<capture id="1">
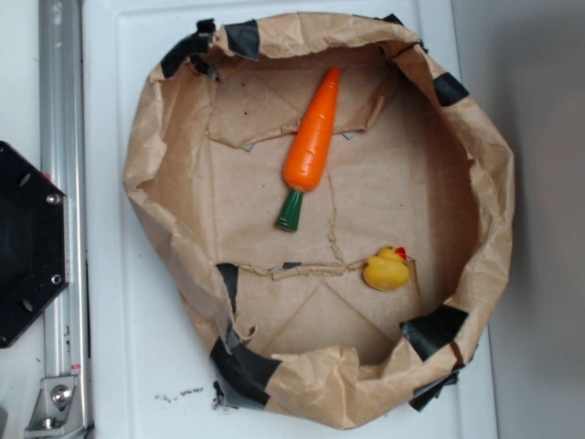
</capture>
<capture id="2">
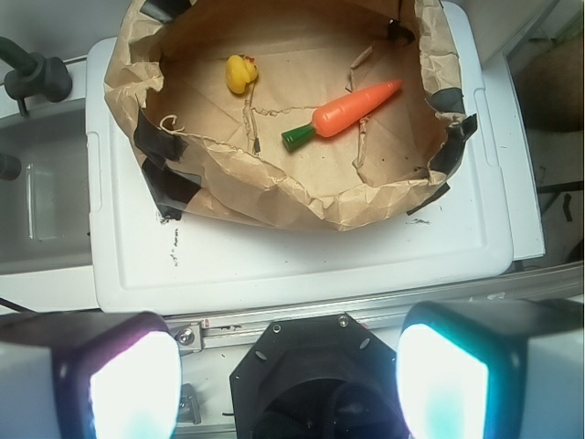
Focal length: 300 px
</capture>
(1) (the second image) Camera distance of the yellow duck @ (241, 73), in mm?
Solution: 275
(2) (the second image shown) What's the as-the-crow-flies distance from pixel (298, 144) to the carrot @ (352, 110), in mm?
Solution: 58
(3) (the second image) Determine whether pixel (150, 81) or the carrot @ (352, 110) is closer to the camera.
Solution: pixel (150, 81)
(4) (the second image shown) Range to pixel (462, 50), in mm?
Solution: 294
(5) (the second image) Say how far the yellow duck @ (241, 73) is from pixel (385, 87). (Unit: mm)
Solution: 134
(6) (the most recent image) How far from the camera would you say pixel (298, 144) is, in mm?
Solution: 286
